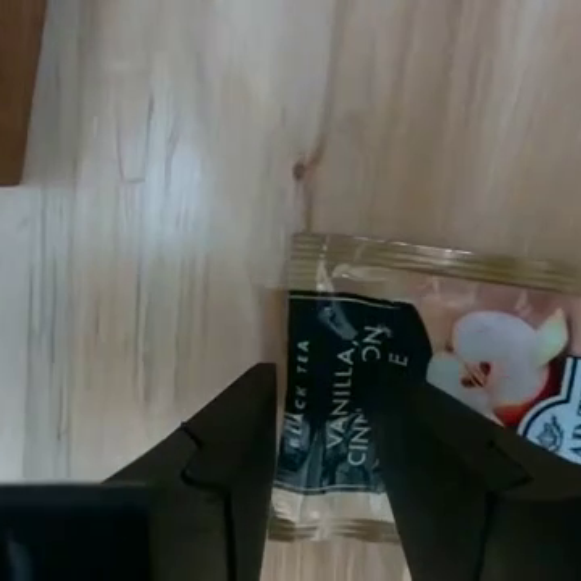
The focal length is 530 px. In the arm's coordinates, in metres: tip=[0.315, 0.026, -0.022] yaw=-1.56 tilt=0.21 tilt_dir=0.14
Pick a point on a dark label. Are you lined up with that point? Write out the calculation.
Dark label: pixel (325, 410)
Going straight down, the gripper lands at: (329, 386)
Gap right in the picture ≈ -0.002 m
Gap up in the picture ≈ 0.002 m
Picture right, in the arm's axes = (cos(yaw), sin(yaw)) = (cos(-1.56), sin(-1.56)) = (0.011, -1.000)
Picture up, in the arm's axes = (-sin(yaw), cos(yaw)) = (1.000, 0.011)
Move = gap right × picture right + gap up × picture up = -0.002 × (0.011, -1.000) + 0.002 × (1.000, 0.011) = (0.002, 0.002) m
Goal = tip + move = (0.315, 0.026) + (0.002, 0.002) = (0.317, 0.028) m
Length of the move = √(0.002² + 0.002²) = 0.003 m
Lined up (within 0.02 m)? 0.003 < 0.02, so yes
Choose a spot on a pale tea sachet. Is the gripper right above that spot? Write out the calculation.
Pale tea sachet: pixel (489, 355)
Going straight down, the gripper lands at: (329, 386)
Gap right in the picture ≈ 0.026 m
Gap up in the picture ≈ 0.012 m
Picture right, in the arm's axes = (cos(yaw), sin(yaw)) = (cos(-1.56), sin(-1.56)) = (0.011, -1.000)
Picture up, in the arm's axes = (-sin(yaw), cos(yaw)) = (1.000, 0.011)
Move = gap right × picture right + gap up × picture up = 0.026 × (0.011, -1.000) + 0.012 × (1.000, 0.011) = (0.012, -0.026) m
Goal = tip + move = (0.315, 0.026) + (0.012, -0.026) = (0.327, 0.000) m
Length of the move = √(0.012² + (-0.026)²) = 0.029 m
Lined up (within 0.02 m)? 0.029 ≥ 0.02, so no
